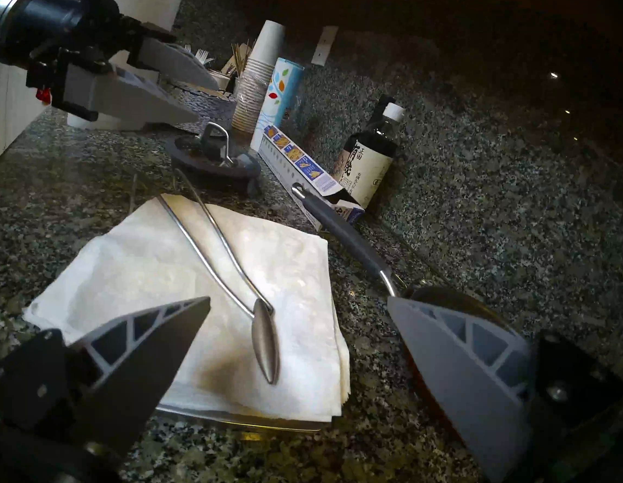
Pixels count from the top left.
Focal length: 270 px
Relative to the camera, point (342, 394) sits at a depth of 0.152 metres.
Measured from the camera, point (270, 189) is 0.460 metres away.
As the crow flies, point (444, 115) to point (67, 61) is 0.497 metres.
For point (67, 61) versus point (339, 110), the deeper object is point (339, 110).
Relative to the camera, point (404, 13) sits at a depth of 0.466 metres.
Comparing point (444, 115) with point (205, 47), the nearer to the camera is point (444, 115).
In the real scene, point (339, 110) and point (342, 394) are separated by 0.637 metres, point to point.
The distance from point (270, 189) to point (404, 13) is 0.462 metres.
